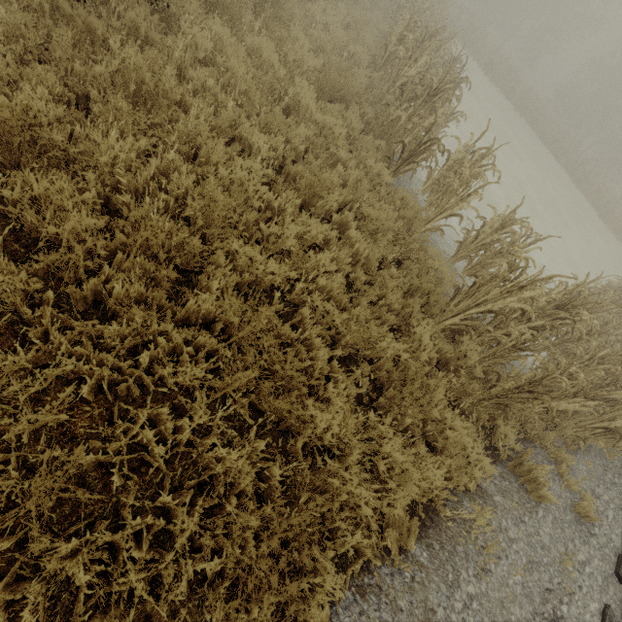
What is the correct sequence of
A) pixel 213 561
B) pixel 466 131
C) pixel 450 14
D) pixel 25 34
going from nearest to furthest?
pixel 213 561, pixel 25 34, pixel 466 131, pixel 450 14

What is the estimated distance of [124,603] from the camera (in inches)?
84.2

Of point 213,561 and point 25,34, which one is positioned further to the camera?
point 25,34

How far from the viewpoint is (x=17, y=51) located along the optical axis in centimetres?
328

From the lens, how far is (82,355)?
249cm

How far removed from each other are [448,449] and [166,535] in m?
3.30

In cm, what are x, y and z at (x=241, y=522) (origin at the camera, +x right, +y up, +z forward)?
(-53, -162, 238)

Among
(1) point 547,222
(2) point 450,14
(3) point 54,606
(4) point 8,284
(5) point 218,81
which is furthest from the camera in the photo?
(2) point 450,14

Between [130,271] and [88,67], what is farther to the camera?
[88,67]

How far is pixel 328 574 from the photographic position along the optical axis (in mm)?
2547

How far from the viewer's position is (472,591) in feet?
9.95

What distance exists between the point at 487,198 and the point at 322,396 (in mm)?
11755

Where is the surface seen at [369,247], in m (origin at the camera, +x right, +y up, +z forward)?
(0.95, 1.03, 5.02)

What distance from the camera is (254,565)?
2291mm

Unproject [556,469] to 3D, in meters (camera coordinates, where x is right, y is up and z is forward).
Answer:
(3.78, -2.44, 4.79)

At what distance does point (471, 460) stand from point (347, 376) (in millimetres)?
1771

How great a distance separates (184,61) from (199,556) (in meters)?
6.28

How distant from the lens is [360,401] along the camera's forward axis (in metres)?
4.01

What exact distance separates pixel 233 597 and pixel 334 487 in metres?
1.06

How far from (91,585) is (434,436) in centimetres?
383

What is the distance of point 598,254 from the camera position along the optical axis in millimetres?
21203

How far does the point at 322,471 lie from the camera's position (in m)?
2.98

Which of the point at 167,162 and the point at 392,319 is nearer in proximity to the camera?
the point at 167,162
